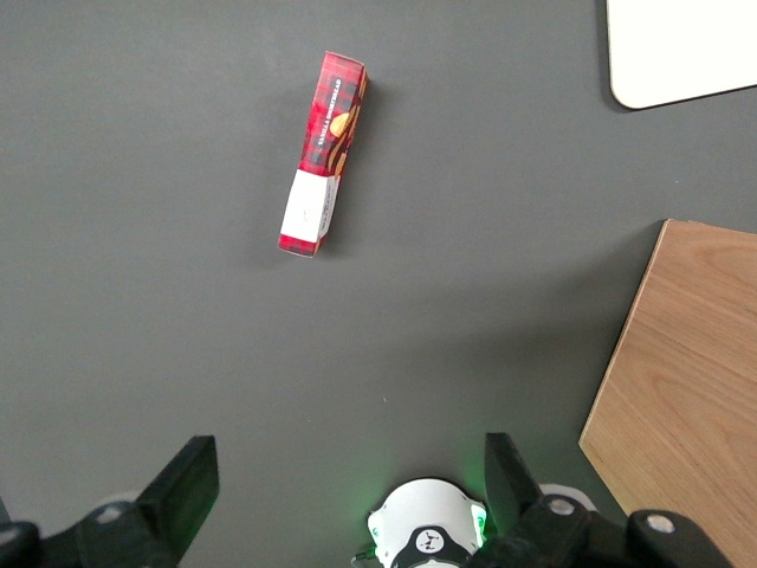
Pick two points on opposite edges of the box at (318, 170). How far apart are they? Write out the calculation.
Physical size: about 21.0 cm
Endpoints: (297, 254), (348, 58)
Size in the image = sqrt((348 - 297)^2 + (254 - 58)^2) = 203 px
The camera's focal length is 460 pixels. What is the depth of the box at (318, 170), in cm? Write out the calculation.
Distance from the camera = focal length * physical size / size in the image = 460 * 21.0 / 203 = 47.6 cm
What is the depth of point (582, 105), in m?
0.562
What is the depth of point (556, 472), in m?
0.714
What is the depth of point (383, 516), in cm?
71.0
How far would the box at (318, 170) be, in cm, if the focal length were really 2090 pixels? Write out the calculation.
Distance from the camera = focal length * physical size / size in the image = 2090 * 21.0 / 203 = 216.2 cm
